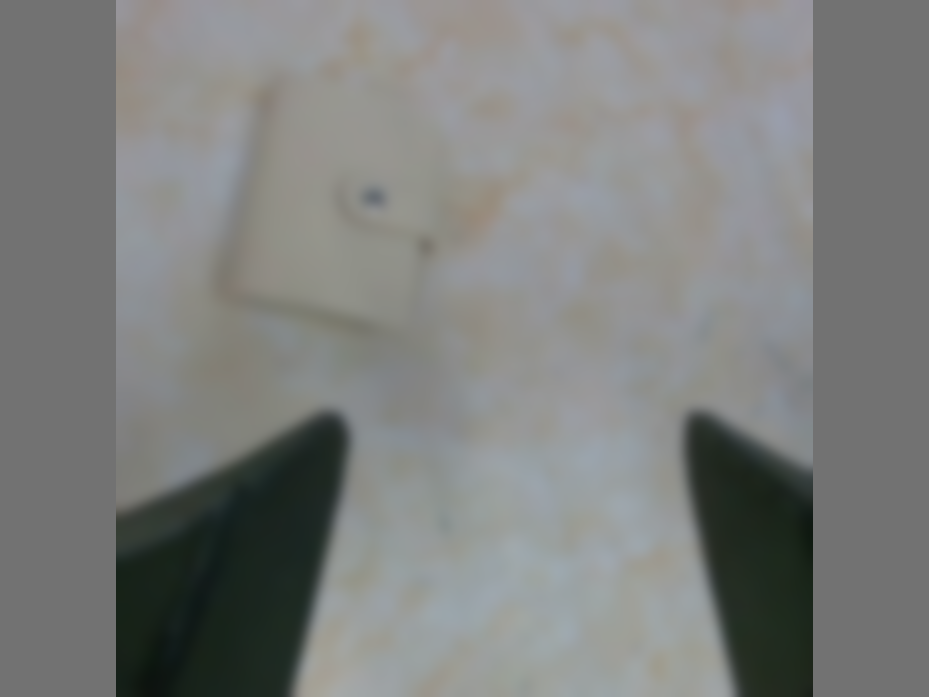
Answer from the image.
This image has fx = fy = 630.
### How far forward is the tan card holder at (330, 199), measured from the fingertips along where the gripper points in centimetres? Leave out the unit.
13.7

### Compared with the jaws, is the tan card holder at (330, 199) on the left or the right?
left

